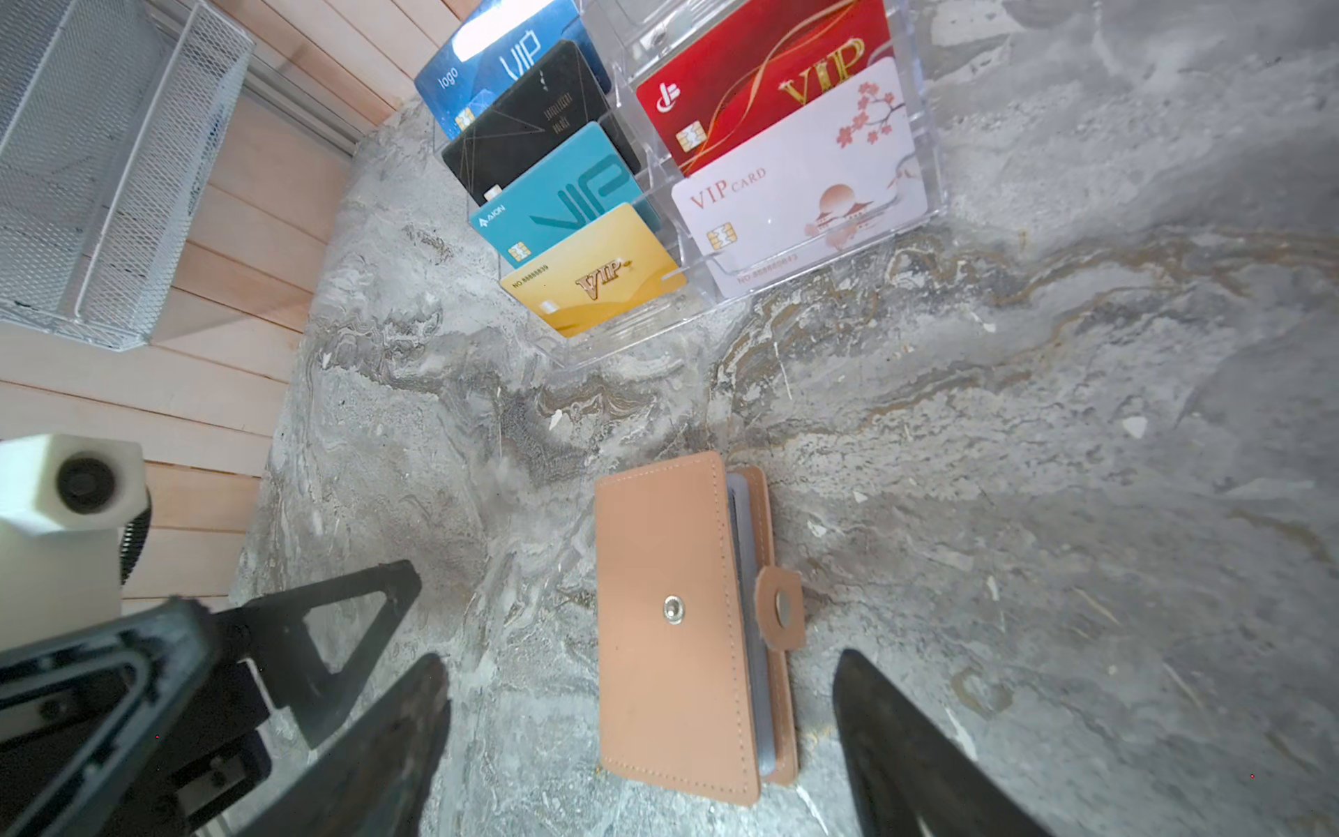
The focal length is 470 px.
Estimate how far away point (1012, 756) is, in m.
0.134
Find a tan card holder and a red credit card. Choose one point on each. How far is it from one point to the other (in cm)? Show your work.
Tan card holder: pixel (676, 710), depth ~ 16.1 cm
Red credit card: pixel (783, 50), depth ~ 16.8 cm
Gap across the image ~ 22.1 cm
Depth gap = 16.8 - 16.1 = 0.7 cm
Straight-line distance = sqrt(gap across the image**2 + depth gap**2) = sqrt(22.1**2 + 0.7**2) = 22.1 cm
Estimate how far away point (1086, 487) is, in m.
0.138
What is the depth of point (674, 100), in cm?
18.5
